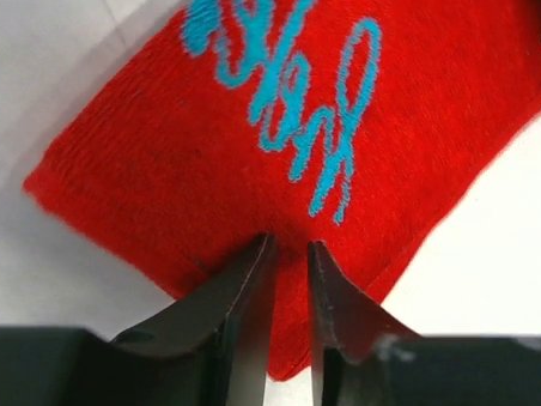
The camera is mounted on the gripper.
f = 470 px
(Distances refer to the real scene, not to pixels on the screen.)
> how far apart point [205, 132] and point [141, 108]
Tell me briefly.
Roughly 1.7 centimetres.
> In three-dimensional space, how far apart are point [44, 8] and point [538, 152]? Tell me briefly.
~20.7 centimetres
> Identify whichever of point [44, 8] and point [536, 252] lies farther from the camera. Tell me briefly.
Point [536, 252], by depth.
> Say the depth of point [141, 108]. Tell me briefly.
Estimated at 11.7 centimetres.
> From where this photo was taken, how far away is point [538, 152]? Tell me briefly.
Approximately 21.2 centimetres.
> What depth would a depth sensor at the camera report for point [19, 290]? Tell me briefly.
Depth: 12.3 centimetres.
